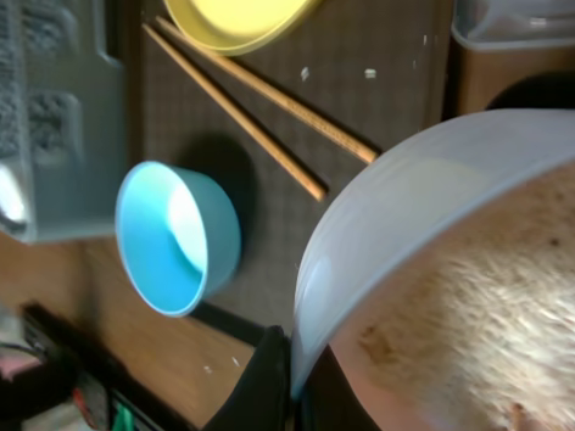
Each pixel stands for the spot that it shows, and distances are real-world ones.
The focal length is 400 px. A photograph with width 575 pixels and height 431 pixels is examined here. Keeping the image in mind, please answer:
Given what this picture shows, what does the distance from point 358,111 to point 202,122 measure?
0.472ft

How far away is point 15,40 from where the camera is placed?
0.31 m

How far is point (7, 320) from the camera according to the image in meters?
0.96

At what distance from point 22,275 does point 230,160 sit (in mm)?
558

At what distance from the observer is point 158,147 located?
368 mm

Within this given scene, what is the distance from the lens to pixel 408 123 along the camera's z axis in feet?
0.71

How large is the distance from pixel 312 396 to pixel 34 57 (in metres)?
0.37

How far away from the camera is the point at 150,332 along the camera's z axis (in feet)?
1.40

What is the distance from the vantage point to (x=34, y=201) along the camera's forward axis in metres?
0.34

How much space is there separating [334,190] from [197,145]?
13.9 cm

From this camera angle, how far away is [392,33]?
217 mm

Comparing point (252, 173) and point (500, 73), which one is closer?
point (500, 73)

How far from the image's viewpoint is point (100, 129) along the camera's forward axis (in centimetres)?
36.7

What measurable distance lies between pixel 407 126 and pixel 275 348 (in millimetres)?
173

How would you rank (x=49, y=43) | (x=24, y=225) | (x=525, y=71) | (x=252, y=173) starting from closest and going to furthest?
1. (x=525, y=71)
2. (x=252, y=173)
3. (x=49, y=43)
4. (x=24, y=225)

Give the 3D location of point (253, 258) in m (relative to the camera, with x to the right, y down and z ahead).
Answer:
(-0.026, 0.033, 0.307)

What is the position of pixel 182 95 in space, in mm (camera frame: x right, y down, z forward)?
(-90, -103, 337)

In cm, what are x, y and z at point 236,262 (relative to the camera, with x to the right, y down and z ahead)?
(-4.0, 3.7, 31.3)

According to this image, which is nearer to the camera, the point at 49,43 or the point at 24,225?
the point at 49,43

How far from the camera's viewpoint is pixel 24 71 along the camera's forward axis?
316 millimetres

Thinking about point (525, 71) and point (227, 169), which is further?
point (227, 169)

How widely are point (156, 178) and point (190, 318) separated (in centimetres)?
13.9

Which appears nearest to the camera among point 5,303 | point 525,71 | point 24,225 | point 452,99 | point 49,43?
point 525,71
